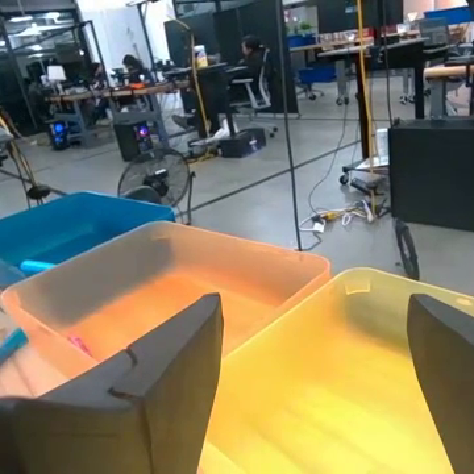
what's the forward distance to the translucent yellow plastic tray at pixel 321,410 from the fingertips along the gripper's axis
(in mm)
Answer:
~141mm.
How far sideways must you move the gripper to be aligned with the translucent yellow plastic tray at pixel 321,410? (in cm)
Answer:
Right: 2.0cm.
